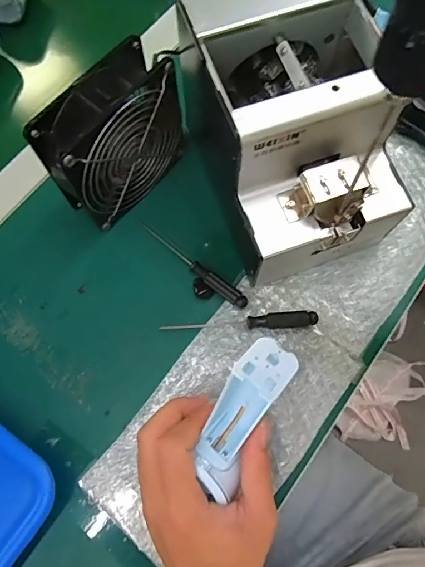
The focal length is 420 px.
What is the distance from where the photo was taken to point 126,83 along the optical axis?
1.006 feet

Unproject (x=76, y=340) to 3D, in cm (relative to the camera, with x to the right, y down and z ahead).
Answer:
(-11.8, 5.0, 36.7)

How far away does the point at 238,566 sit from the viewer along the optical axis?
25.7cm

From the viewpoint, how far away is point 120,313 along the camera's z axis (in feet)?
1.238

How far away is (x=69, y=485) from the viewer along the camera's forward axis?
0.329 m

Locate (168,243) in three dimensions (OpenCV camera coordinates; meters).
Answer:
(-0.041, -0.037, 0.391)

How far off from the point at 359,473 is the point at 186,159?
0.402 metres

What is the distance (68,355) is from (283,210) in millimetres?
217

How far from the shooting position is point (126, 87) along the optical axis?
306 millimetres

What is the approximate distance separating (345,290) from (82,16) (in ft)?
1.502

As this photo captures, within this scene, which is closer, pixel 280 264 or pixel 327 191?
pixel 327 191

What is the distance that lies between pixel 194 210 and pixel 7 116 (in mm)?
271

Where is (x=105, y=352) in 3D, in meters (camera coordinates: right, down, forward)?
(-0.093, 0.060, 0.365)

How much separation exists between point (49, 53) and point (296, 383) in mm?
483

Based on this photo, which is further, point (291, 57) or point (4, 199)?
point (4, 199)

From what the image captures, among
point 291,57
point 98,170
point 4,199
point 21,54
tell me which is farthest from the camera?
point 21,54

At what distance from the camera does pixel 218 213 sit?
40.5 centimetres

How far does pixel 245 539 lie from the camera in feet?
0.848

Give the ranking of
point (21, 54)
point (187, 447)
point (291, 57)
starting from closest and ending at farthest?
1. point (187, 447)
2. point (291, 57)
3. point (21, 54)

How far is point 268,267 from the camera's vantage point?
1.246ft

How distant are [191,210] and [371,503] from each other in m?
0.367

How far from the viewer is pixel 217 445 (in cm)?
27.8

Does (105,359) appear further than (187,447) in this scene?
Yes
